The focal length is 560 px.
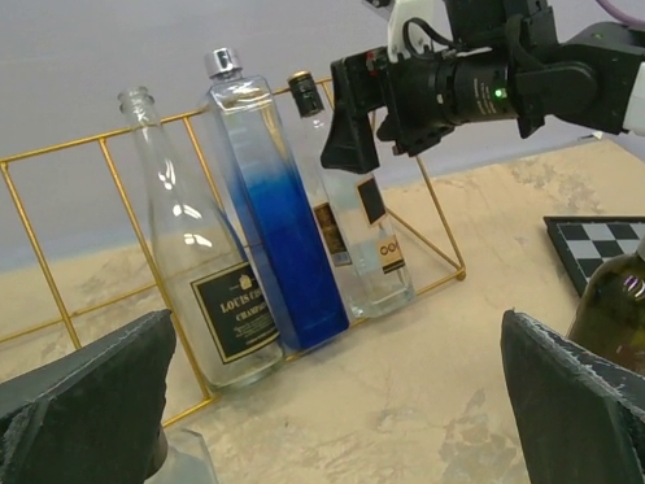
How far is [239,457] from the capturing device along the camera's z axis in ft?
1.70

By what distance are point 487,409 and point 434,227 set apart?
293 millimetres

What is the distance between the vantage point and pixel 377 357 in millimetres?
604

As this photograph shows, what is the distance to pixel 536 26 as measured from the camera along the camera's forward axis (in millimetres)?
389

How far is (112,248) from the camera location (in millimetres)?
736

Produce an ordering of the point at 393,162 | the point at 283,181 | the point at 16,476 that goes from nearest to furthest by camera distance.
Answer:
the point at 16,476 < the point at 283,181 < the point at 393,162

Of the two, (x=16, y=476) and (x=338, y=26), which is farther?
(x=338, y=26)

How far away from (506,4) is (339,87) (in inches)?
5.96

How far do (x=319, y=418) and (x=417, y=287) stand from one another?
21.6 cm

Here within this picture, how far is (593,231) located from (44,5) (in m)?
0.71

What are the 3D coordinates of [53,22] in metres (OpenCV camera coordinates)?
(-0.280, -0.230, 0.600)

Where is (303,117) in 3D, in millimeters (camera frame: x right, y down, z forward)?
(-20, -137, 614)

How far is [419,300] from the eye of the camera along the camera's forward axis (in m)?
0.67

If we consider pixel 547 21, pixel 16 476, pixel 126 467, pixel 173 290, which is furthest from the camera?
pixel 173 290

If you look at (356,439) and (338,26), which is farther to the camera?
(338,26)

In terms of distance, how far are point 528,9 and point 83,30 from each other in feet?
1.54

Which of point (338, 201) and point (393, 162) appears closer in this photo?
point (338, 201)

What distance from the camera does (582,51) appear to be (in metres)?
0.35

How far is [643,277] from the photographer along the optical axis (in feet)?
1.30

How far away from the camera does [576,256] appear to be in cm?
70.1

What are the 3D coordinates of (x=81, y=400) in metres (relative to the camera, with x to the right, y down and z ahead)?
(-0.042, 0.028, 0.102)

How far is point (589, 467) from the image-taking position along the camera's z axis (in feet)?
0.29

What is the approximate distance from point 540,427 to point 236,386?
44.5cm
